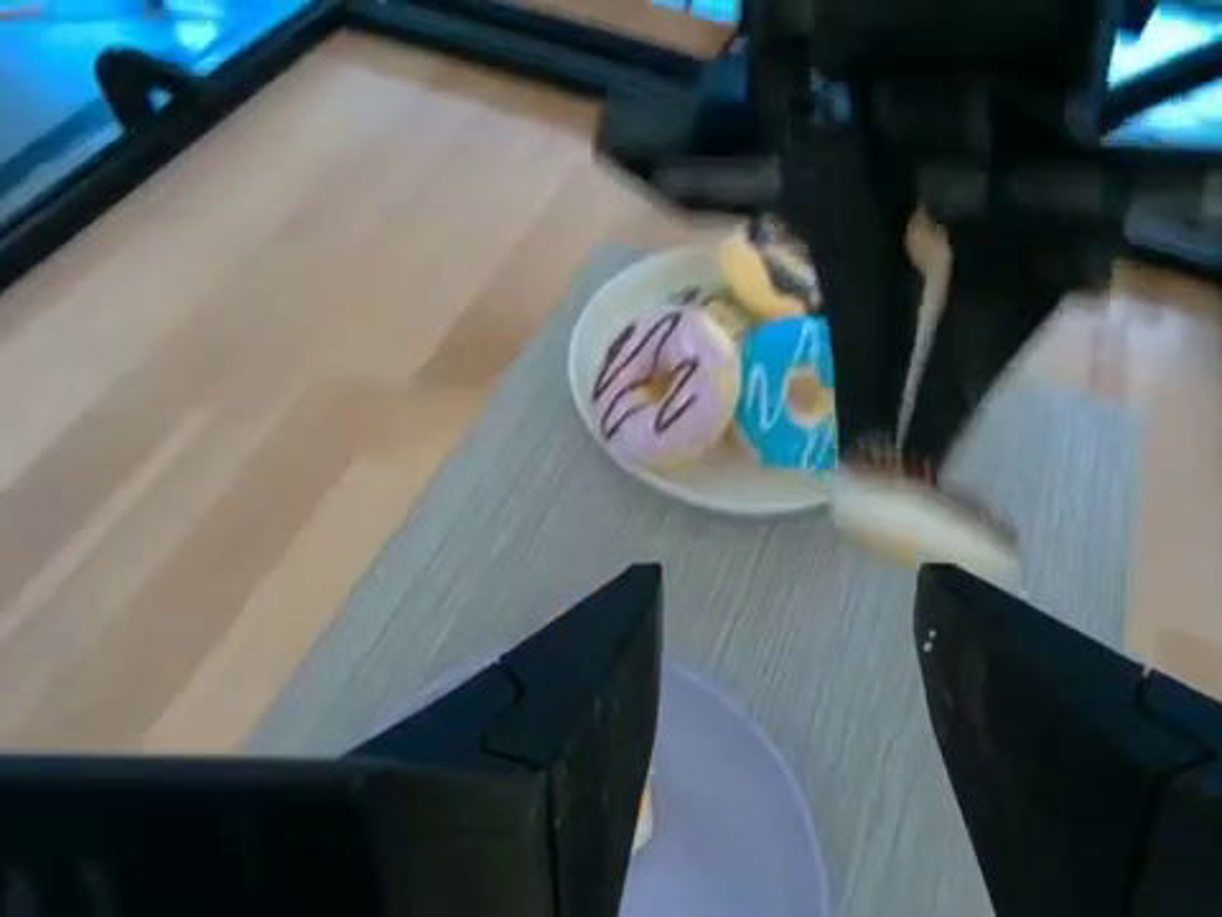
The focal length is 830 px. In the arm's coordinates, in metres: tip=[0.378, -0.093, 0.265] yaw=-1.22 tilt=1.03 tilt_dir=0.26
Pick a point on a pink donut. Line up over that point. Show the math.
Pink donut: pixel (660, 385)
Where the gripper would land: below the picture
Gap right in the picture ≈ 0.000 m
Gap up in the picture ≈ 0.247 m
Picture right, in the arm's axes = (cos(yaw), sin(yaw)) = (cos(-1.22), sin(-1.22)) = (0.344, -0.939)
Picture up, in the arm's axes = (-sin(yaw), cos(yaw)) = (0.939, 0.344)
Move = gap right × picture right + gap up × picture up = 0.000 × (0.344, -0.939) + 0.247 × (0.939, 0.344) = (0.232, 0.085) m
Target = tip + move = (0.378, -0.093) + (0.232, 0.085) = (0.610, -0.008) m
Length of the move = √(0.232² + 0.085²) = 0.247 m
Lined up to begin with (within 0.02 m)? 0.247 ≥ 0.02, so no
